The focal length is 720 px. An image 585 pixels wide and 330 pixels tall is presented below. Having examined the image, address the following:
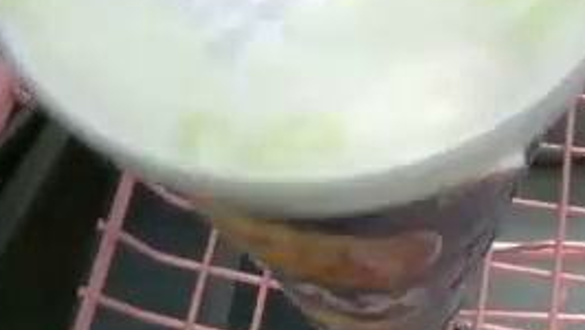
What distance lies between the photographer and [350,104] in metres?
0.06

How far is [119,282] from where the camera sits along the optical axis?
1.424 feet

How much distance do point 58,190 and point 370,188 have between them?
0.165 ft

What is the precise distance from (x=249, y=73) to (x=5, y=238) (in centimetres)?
3.8

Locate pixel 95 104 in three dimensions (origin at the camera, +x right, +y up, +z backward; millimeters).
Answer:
(-17, 5, -65)

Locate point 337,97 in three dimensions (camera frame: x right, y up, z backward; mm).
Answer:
(4, 6, -62)

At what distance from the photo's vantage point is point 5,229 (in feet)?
0.28

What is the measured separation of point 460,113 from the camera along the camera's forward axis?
2.34 inches

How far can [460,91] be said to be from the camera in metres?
0.06

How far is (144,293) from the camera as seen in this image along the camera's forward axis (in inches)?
16.68

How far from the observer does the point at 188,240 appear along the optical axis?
422 mm

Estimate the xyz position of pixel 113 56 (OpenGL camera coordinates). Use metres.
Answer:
(-0.016, 0.010, -0.067)

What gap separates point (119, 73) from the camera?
0.07m

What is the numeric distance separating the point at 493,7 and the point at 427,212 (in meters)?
0.02

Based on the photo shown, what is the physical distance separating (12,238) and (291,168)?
4.1cm

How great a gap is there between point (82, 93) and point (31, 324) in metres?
0.04

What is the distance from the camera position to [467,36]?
0.202 feet
